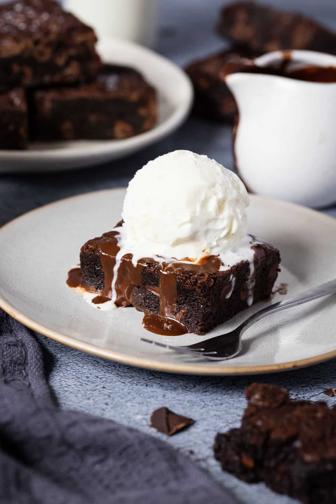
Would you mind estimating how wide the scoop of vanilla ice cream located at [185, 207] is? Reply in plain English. It measures about 53 mm.
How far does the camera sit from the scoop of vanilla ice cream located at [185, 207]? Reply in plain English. Estimated at 390 mm.
